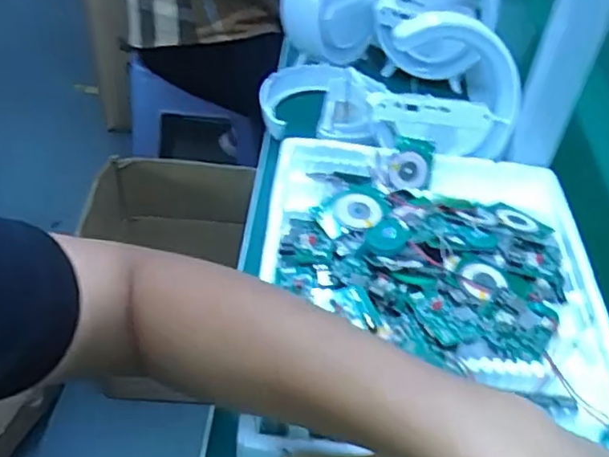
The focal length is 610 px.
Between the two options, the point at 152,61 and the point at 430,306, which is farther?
the point at 152,61

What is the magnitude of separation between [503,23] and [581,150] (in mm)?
523

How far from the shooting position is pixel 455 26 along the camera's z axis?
596 mm

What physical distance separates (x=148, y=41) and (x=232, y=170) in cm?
31.2

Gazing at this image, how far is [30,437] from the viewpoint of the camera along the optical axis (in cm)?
115.6

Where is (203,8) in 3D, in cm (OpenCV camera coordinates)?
(-18.7, -41.2, 127.2)

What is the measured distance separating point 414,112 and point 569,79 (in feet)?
0.50

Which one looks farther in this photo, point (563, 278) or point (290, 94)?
point (290, 94)

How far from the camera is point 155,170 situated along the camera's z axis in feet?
4.20

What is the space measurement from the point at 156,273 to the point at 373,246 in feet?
0.65

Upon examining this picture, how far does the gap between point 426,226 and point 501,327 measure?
116 millimetres

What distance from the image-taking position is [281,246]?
0.50m

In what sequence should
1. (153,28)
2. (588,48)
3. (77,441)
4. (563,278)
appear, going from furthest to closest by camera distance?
(153,28)
(77,441)
(588,48)
(563,278)

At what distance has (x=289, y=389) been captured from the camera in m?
0.31

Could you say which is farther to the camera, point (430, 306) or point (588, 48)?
point (588, 48)

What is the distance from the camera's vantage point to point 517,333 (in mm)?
451

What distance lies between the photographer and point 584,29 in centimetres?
56.5

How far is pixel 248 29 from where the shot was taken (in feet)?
4.09

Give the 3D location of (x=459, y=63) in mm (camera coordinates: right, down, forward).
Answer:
(200, -205, 800)

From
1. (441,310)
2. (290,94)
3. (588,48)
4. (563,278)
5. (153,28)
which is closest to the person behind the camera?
(441,310)

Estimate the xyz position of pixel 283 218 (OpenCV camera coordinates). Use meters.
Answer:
(-0.017, -0.007, 0.546)

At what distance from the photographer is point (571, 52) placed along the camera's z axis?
1.911ft

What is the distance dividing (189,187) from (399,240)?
85.6 cm
